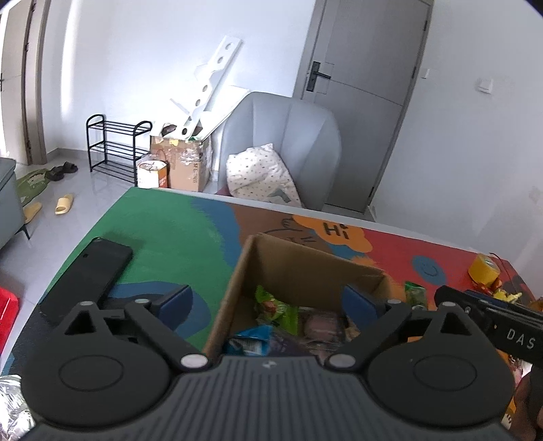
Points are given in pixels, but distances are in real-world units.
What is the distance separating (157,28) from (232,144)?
1450 millimetres

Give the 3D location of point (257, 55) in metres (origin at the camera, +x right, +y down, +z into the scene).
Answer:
(-0.073, -1.212, 1.482)

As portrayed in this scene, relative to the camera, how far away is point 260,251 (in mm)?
266

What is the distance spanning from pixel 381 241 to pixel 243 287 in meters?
0.341

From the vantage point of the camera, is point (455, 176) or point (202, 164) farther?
point (202, 164)

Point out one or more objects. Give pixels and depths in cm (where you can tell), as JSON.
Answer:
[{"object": "cardboard box", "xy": [238, 282]}, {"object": "green packet", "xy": [275, 307], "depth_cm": 26.8}, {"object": "black phone", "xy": [85, 271], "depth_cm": 27.0}, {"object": "blue packet", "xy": [251, 341], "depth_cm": 21.4}]

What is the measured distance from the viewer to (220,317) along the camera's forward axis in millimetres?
173

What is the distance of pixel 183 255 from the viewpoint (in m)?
0.355

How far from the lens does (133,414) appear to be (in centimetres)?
3.7

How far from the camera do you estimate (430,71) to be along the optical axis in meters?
1.235

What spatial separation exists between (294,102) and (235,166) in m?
0.390

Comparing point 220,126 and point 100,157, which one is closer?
point 220,126

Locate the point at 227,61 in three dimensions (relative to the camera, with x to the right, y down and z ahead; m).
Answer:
(-0.282, -1.155, 1.466)

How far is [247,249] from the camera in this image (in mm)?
238

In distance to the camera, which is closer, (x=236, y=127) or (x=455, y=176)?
(x=236, y=127)

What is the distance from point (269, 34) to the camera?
138.9 cm

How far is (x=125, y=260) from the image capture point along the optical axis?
309mm

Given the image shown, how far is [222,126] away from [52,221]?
4.595ft
